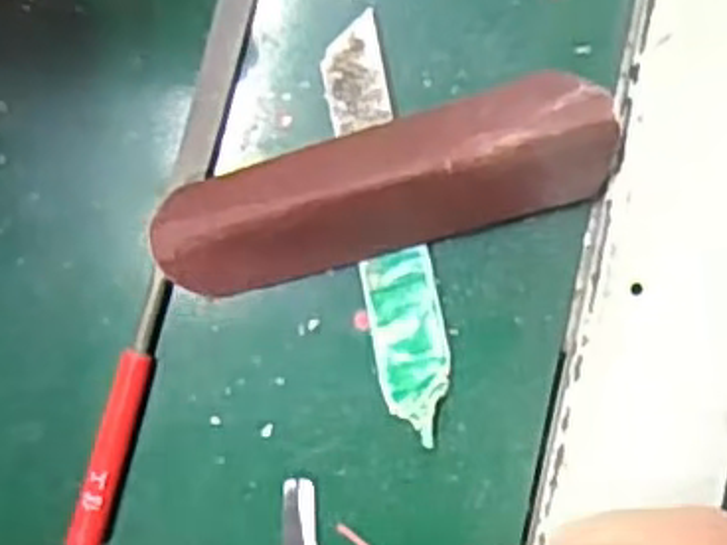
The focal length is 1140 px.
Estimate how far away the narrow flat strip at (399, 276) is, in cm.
31.0
